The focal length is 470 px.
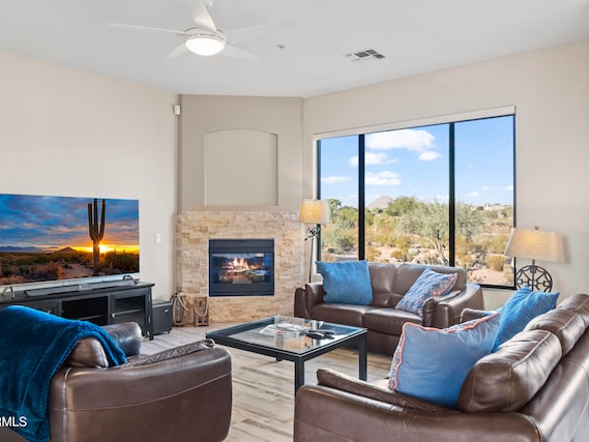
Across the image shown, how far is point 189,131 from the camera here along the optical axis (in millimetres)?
6160

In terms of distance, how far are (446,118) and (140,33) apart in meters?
3.31

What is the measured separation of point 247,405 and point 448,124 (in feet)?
12.3

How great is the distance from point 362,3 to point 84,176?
3.50m

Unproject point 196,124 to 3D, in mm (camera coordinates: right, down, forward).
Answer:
(-1311, -1282, 6166)

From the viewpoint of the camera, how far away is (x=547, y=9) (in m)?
3.76

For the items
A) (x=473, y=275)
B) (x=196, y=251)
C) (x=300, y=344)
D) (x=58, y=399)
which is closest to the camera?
(x=58, y=399)

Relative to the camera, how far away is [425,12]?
379cm

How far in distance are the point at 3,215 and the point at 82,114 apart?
149 centimetres

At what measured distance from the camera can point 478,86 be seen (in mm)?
5013

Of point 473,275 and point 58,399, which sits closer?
point 58,399

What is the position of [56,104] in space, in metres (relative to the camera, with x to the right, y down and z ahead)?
(-2.57, -1.26, 4.96)

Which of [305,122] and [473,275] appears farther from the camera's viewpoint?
[305,122]

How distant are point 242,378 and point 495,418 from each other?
107 inches

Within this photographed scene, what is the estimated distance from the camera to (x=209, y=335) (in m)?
3.54

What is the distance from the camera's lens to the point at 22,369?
196 cm

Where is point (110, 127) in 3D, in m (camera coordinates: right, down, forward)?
(-2.18, -1.10, 5.45)

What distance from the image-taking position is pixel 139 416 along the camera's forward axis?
2.07m

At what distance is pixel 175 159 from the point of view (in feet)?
20.3

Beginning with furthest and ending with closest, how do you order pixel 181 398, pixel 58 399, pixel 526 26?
pixel 526 26
pixel 181 398
pixel 58 399

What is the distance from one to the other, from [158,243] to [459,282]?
11.9 feet

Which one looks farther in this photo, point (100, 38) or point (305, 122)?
point (305, 122)

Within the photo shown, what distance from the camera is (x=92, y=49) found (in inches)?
179
